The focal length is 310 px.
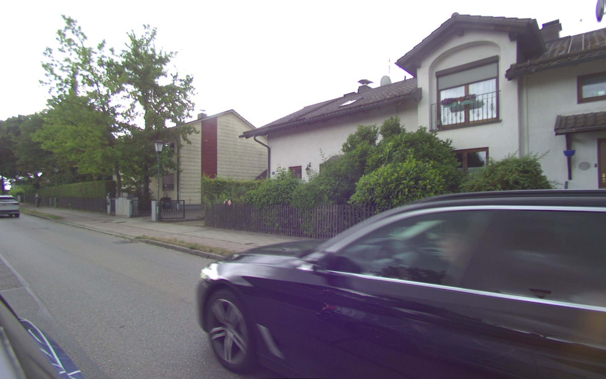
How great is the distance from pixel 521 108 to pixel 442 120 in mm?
2392

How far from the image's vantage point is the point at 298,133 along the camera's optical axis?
1608cm

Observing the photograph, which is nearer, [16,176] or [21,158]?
[21,158]

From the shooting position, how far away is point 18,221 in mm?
19169

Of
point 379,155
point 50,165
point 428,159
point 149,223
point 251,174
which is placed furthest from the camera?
point 50,165

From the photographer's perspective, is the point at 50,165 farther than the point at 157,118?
Yes

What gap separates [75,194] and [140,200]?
897cm

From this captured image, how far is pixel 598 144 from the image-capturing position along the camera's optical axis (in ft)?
27.9

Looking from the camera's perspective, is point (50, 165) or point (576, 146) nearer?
point (576, 146)

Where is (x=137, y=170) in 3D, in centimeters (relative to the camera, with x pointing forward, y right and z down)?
(2160, -1105, -119)

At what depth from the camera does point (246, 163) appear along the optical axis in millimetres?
29319

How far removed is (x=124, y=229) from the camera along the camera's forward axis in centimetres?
1386

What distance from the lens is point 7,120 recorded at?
153 feet

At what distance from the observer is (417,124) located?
39.0 ft

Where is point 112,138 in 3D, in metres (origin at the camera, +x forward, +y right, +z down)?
(20.63, -12.16, -3.18)

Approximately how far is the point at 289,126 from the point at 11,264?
431 inches

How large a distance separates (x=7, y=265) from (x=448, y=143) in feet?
38.0

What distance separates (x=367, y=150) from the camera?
9386 millimetres

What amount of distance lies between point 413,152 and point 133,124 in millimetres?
21593

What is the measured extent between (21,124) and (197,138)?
39.3 metres

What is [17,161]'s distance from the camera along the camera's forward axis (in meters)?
40.0

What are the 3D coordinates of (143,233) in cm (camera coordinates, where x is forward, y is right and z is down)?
(1233, -607, 172)

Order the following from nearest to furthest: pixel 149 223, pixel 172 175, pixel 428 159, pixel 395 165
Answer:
pixel 395 165, pixel 428 159, pixel 149 223, pixel 172 175
